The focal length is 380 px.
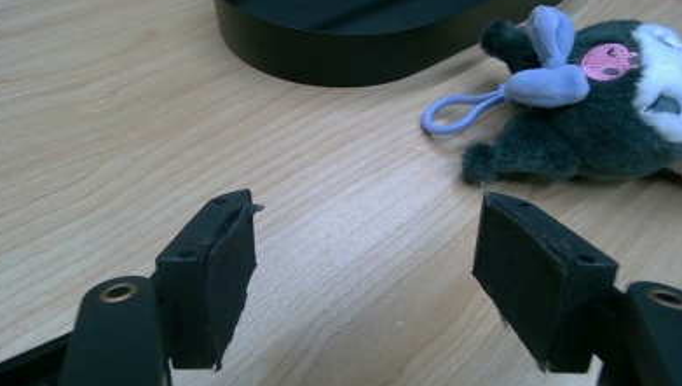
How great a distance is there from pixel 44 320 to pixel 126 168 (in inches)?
2.65

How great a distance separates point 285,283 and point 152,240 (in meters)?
0.054

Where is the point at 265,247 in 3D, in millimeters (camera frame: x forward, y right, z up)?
(144, -29, -21)

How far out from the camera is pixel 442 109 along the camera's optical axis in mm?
201

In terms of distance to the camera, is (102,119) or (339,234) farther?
(102,119)

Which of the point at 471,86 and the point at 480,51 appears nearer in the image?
the point at 471,86

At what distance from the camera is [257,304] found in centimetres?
13.0

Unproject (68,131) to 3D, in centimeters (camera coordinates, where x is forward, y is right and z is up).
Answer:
(17.4, -12.9, 2.9)

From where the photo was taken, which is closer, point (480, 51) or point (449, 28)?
point (449, 28)

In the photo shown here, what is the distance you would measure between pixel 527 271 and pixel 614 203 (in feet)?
0.399

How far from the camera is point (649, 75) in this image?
0.146m

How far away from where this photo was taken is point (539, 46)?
0.534 ft

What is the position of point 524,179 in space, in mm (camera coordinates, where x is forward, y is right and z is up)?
(173, 83, 6)

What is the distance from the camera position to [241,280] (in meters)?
0.087

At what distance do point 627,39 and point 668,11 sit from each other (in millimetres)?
193

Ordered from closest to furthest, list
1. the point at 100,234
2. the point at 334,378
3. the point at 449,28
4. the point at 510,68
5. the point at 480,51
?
the point at 334,378, the point at 100,234, the point at 510,68, the point at 449,28, the point at 480,51

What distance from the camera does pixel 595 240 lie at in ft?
0.509

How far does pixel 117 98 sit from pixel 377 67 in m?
0.135

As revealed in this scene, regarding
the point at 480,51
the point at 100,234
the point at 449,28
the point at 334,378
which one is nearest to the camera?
the point at 334,378

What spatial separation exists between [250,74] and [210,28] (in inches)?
2.20

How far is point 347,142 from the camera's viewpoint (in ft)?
0.594

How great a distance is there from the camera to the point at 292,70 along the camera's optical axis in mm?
201

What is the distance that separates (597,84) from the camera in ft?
0.492
